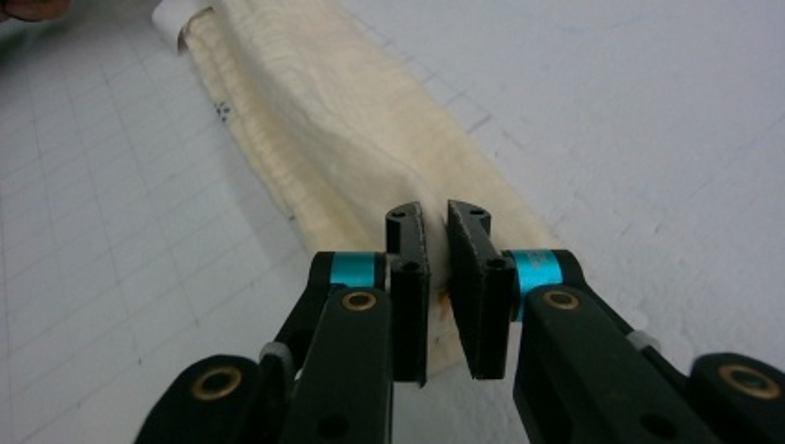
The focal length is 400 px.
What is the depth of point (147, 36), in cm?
27.1
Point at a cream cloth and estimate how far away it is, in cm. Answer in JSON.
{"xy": [356, 147], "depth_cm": 13.3}
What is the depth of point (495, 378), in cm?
8.1
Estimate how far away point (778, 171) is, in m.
0.132
